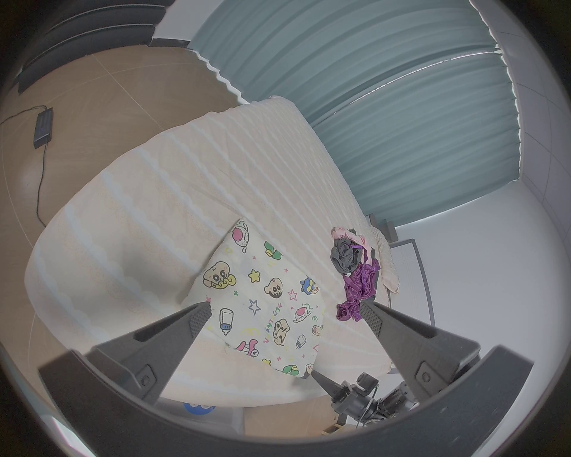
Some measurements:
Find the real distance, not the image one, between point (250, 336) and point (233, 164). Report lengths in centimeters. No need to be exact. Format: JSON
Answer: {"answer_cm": 35}
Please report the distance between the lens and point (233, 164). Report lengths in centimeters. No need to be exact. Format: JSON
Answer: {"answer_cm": 34}
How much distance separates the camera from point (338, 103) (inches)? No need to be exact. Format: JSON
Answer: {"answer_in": 43}
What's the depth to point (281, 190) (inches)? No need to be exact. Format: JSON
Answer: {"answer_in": 18}
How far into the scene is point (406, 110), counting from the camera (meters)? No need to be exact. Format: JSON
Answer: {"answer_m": 0.93}
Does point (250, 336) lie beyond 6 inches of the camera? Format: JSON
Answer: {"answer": true}
